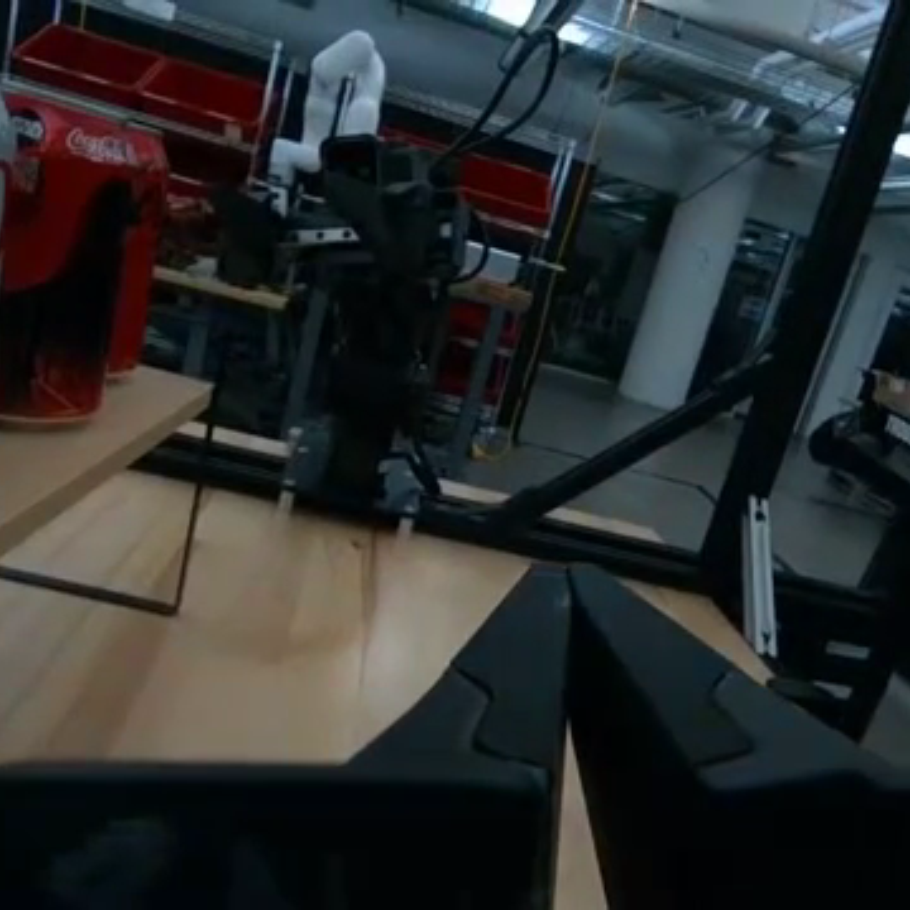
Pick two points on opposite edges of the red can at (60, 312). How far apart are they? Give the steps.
Real size ≈ 11.5 cm
Edges: (52, 423), (76, 110)
Size in pixels = √((76 − 52)² + (423 − 110)²) = 314 px
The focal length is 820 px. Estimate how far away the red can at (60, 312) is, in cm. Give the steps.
Depth = focal length × real size ÷ size in pixels = 820 × 11.5 ÷ 314 = 30.0 cm
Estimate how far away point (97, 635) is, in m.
0.451
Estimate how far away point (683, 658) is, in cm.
7.7
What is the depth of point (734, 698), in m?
0.069
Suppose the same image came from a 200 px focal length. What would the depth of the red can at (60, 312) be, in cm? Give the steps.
Depth = focal length × real size ÷ size in pixels = 200 × 11.5 ÷ 314 = 7.3 cm
